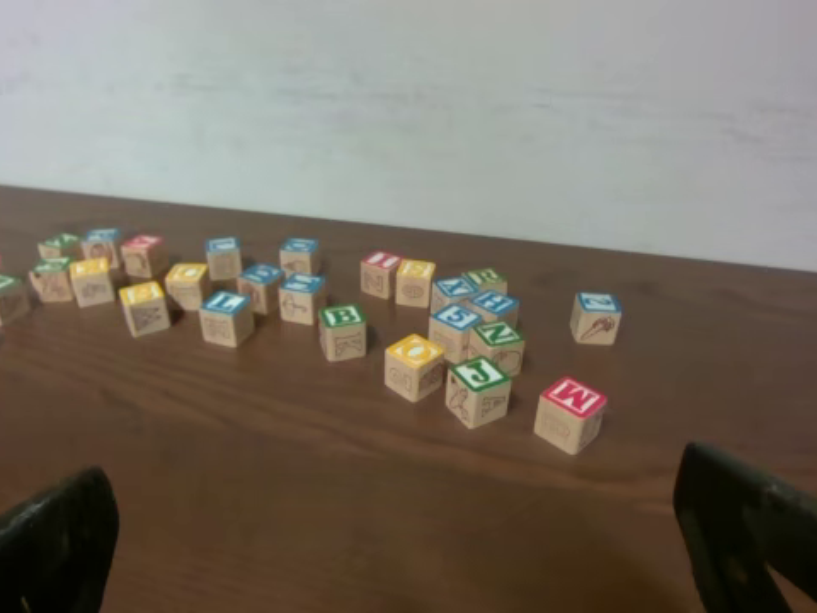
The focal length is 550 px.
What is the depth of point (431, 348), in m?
0.378
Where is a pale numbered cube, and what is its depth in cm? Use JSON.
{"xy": [569, 402], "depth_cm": 33.1}
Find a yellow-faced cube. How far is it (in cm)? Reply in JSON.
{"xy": [414, 355], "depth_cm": 37.3}
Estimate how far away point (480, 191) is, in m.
0.600
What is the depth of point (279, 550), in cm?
27.8
